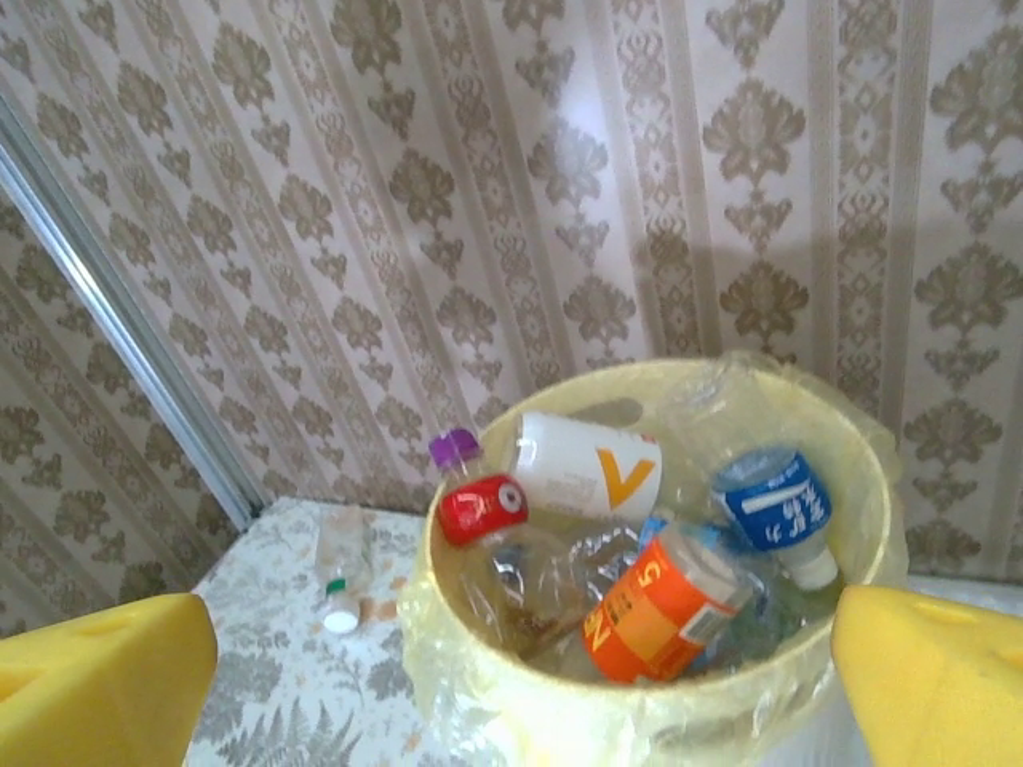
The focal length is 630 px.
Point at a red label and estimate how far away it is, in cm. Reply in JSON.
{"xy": [488, 504], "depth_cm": 37.7}
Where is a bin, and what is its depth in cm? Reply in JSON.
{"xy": [499, 711], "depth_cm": 28.2}
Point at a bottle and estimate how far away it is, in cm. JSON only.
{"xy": [342, 542], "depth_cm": 84.4}
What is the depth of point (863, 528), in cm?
32.2
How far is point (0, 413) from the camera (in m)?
0.710
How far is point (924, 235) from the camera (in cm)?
43.9
